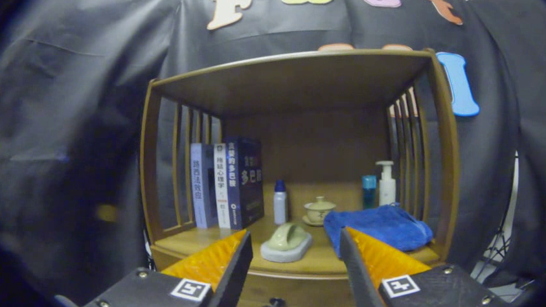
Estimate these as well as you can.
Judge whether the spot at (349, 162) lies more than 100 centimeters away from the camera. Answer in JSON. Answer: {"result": false}
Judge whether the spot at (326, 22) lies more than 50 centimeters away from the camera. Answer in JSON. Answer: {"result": true}
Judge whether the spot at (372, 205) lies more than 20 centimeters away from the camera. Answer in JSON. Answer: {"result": true}
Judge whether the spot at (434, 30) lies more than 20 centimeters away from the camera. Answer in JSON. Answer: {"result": true}
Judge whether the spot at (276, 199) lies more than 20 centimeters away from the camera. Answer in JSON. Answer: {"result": true}
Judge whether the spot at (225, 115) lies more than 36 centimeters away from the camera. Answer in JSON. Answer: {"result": true}
